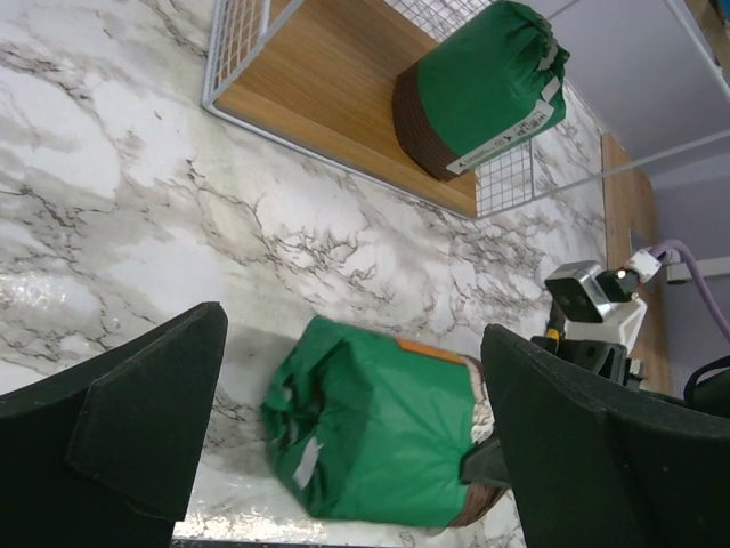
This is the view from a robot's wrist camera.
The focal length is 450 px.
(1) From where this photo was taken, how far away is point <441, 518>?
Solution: The depth is 25.9 cm.
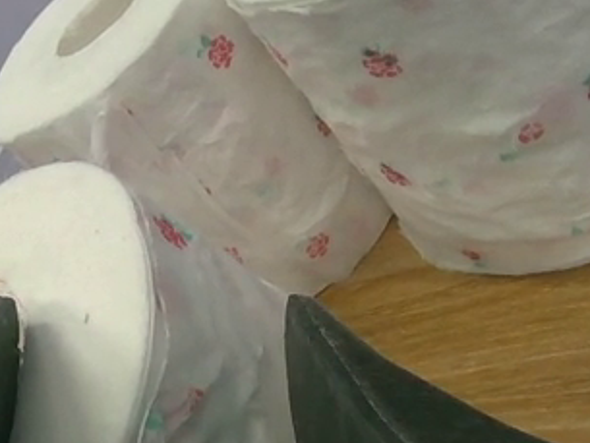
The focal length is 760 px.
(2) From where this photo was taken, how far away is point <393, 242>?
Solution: The depth is 27.1 cm.
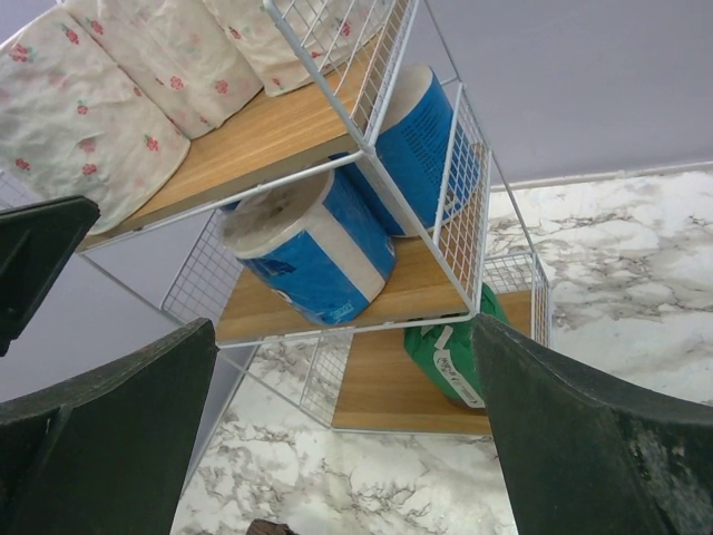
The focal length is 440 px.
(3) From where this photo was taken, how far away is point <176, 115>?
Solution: The depth is 31.9 cm.
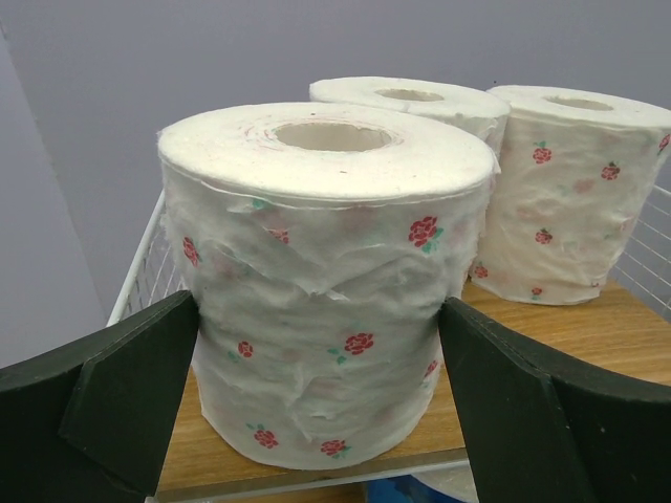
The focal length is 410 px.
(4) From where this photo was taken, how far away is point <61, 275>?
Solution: The depth is 57.5 cm.
